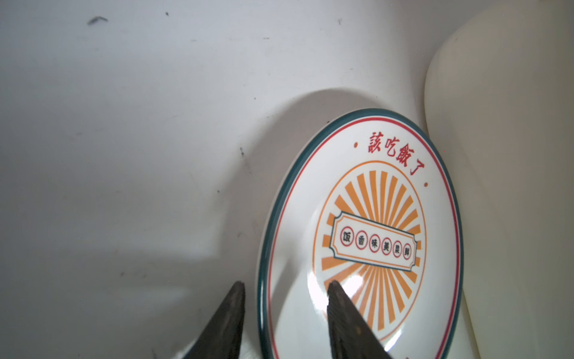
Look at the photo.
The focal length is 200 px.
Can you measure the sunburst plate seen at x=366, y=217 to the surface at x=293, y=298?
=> 6.7 cm.
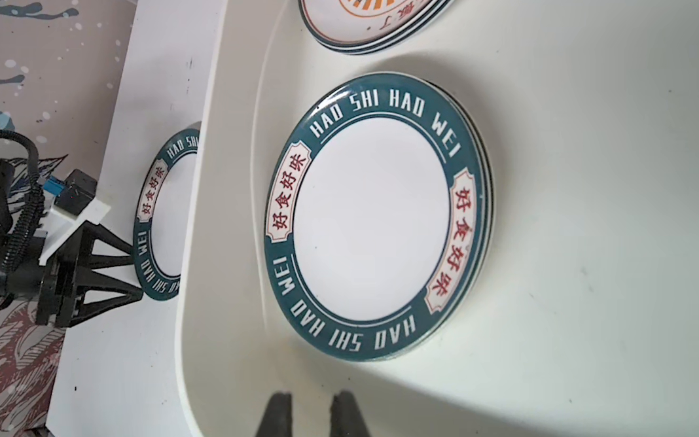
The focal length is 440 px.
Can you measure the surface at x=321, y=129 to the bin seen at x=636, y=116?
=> 20.3 cm.
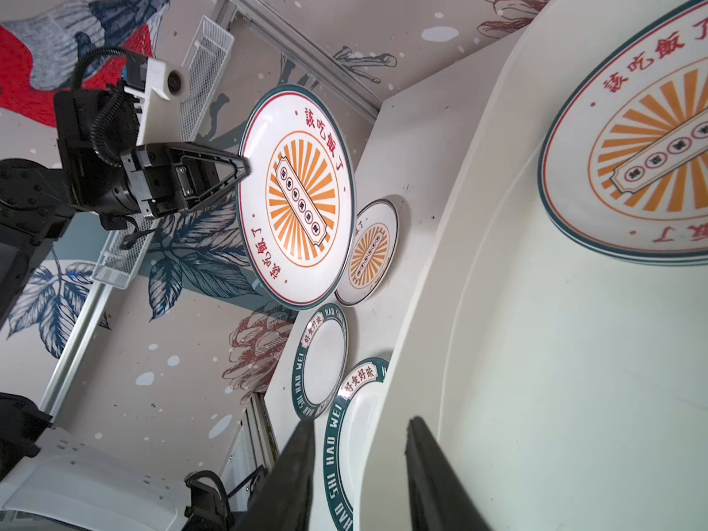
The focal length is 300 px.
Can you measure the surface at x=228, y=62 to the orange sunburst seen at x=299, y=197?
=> 52.3 cm.
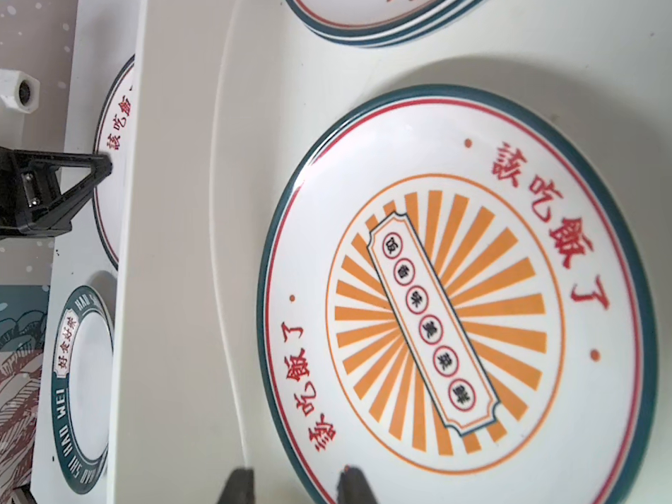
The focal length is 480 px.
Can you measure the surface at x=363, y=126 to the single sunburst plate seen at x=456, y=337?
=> 9.3 cm.
